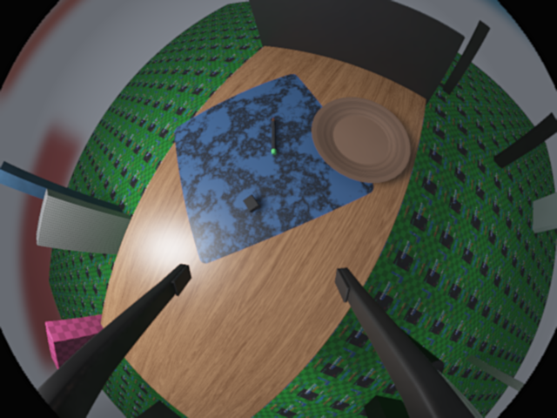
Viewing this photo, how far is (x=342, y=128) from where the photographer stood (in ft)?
1.33

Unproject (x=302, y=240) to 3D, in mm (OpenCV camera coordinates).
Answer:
(48, 63, 369)

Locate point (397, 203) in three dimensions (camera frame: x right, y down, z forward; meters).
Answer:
(0.258, -0.012, 0.352)

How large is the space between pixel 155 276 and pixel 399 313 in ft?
4.82

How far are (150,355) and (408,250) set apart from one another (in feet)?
5.05

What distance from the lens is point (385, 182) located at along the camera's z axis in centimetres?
36.5

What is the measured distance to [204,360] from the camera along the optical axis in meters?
0.34

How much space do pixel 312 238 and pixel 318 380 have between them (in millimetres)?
1416

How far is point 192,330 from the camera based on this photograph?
14.09 inches

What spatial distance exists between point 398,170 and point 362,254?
0.20 meters

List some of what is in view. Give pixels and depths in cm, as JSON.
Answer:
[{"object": "plate", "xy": [361, 139], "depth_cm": 39.1}, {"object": "block", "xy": [251, 203], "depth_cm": 38.4}, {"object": "pencil", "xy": [273, 137], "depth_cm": 42.0}]

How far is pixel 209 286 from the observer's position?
376 mm

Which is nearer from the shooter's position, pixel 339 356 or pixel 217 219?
pixel 217 219

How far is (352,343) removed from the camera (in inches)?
40.43

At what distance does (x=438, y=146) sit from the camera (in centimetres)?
121.9

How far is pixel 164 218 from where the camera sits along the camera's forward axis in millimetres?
434

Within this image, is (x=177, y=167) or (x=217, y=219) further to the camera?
(x=177, y=167)
